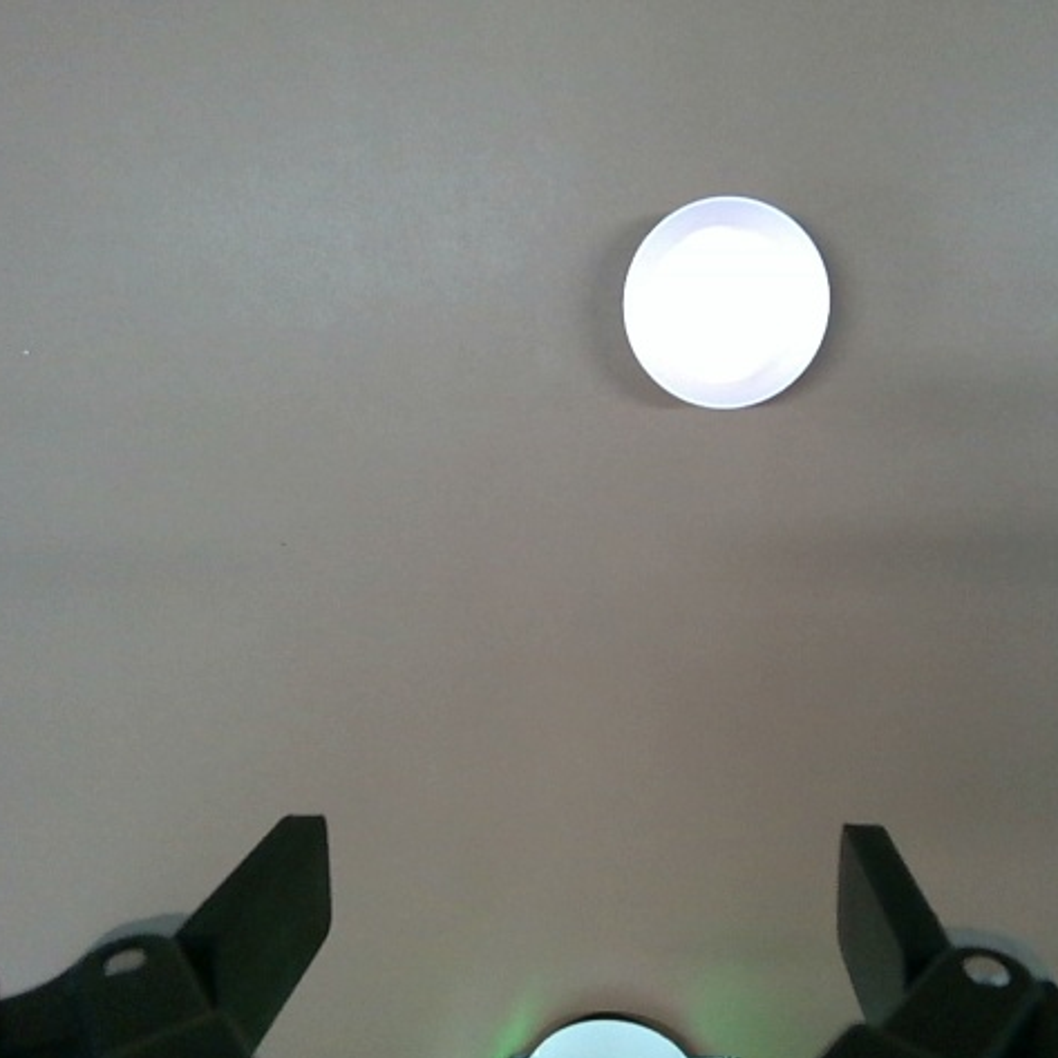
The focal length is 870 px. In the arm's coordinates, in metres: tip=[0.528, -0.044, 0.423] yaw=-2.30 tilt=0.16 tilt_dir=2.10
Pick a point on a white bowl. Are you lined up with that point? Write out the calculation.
White bowl: pixel (725, 291)
Where the gripper would land: (655, 488)
Error right in the image ≈ 0.047 m
Error up in the image ≈ 0.125 m
Image right, in the arm's axes = (cos(yaw), sin(yaw)) = (cos(-2.30), sin(-2.30)) = (-0.666, -0.746)
Image up, in the arm's axes = (-sin(yaw), cos(yaw)) = (0.746, -0.666)
Move = error right · image right + error up · image up = 0.047 · (-0.666, -0.746) + 0.125 · (0.746, -0.666) = (0.062, -0.118) m
New position = tip + move = (0.528, -0.044) + (0.062, -0.118) = (0.590, -0.162) m
Length of the move = √(0.062² + (-0.118)²) = 0.133 m
Lined up (within 0.02 m)? 0.133 ≥ 0.02, so no
